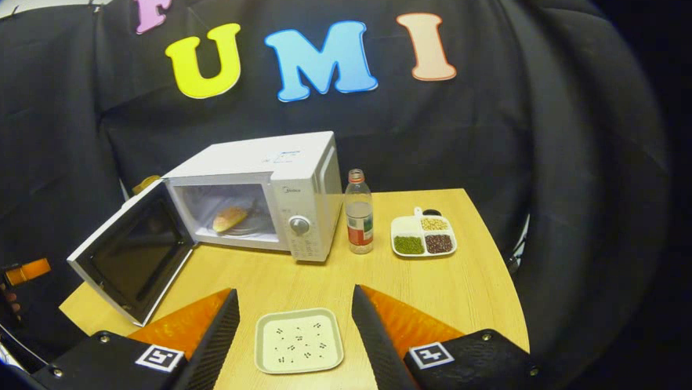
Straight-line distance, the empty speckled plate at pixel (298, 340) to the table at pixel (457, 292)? 312 mm.
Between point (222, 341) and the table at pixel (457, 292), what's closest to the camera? Point (222, 341).
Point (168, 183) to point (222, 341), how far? 585 mm.
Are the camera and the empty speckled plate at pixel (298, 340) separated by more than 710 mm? No.
